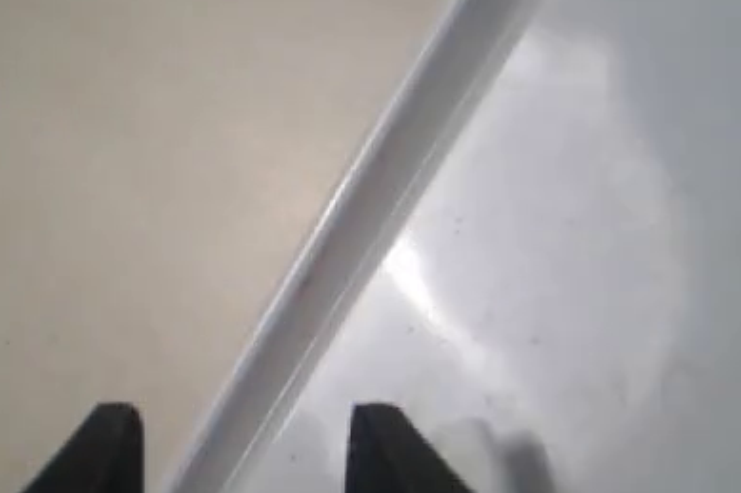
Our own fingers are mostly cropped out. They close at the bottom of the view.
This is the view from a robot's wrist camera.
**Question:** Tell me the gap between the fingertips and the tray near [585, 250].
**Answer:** ~11.2 centimeters

